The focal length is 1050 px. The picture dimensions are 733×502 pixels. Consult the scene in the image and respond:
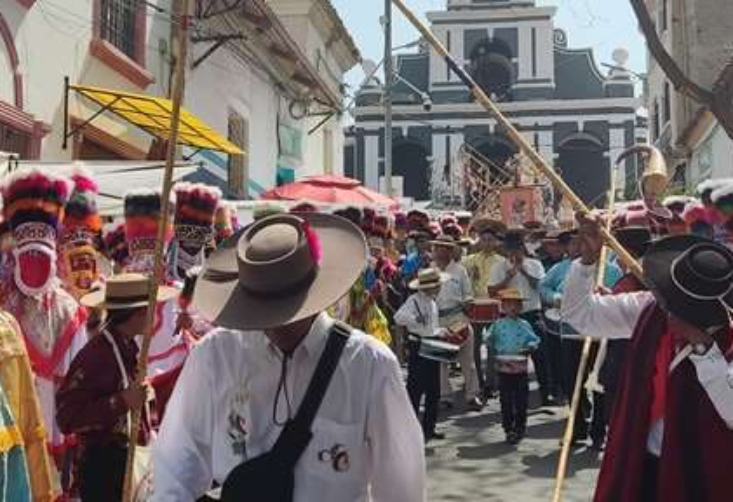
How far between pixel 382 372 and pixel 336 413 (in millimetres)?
210

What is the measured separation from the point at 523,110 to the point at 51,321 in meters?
56.2

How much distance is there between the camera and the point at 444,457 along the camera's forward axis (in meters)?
10.0

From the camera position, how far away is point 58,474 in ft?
21.7

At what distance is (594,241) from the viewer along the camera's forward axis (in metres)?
4.97

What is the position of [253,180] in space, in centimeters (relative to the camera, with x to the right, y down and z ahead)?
(-282, -176, 2605)

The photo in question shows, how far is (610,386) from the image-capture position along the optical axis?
876cm

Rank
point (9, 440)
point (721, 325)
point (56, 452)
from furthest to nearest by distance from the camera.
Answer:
point (56, 452) → point (721, 325) → point (9, 440)

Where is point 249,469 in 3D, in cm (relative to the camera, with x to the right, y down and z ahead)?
(-34, 64, 312)

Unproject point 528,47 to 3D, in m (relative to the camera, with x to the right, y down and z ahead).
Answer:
(9.58, -12.02, 62.18)

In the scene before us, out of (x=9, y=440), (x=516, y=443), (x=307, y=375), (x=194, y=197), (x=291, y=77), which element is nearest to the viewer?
(x=9, y=440)

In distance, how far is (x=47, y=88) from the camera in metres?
14.0

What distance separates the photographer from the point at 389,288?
15.2 meters

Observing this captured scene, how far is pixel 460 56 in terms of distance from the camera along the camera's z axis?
61.5m

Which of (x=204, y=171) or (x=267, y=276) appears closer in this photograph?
(x=267, y=276)

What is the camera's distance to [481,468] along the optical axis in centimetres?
951

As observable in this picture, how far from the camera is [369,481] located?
3.36 m

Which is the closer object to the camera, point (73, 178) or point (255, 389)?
point (255, 389)

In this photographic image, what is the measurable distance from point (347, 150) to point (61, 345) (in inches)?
2367

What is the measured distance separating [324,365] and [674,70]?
522 inches

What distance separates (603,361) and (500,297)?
9.35 feet

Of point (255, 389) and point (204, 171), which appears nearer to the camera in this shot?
point (255, 389)

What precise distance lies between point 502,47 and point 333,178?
48.0 meters
